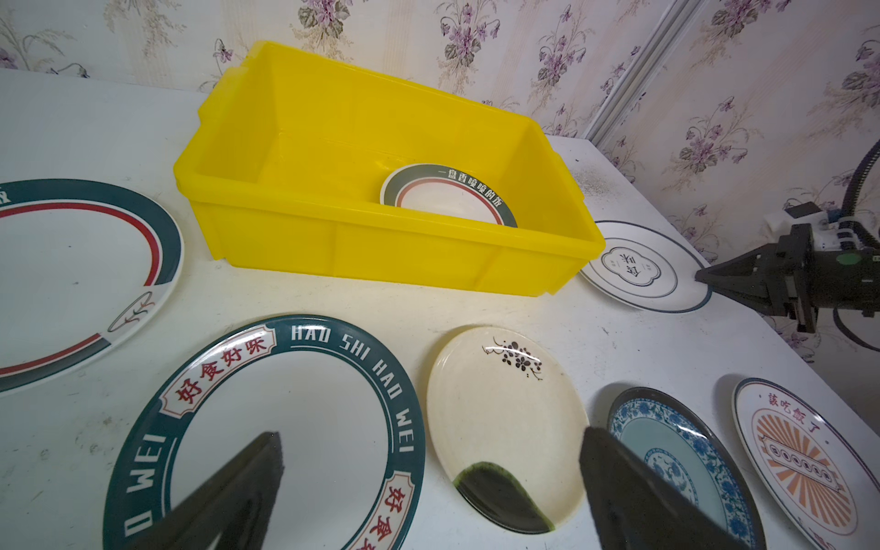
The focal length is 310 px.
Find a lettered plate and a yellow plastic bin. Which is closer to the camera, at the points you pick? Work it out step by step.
Lettered plate: at (300, 376), depth ≈ 23.9 cm
Yellow plastic bin: at (310, 129), depth ≈ 41.1 cm
Comparison: 23.9 < 41.1
Answer: lettered plate
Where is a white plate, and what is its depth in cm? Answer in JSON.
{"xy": [508, 422], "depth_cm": 27.1}
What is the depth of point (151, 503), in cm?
17.2
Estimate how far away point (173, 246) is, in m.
0.26
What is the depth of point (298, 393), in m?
0.23
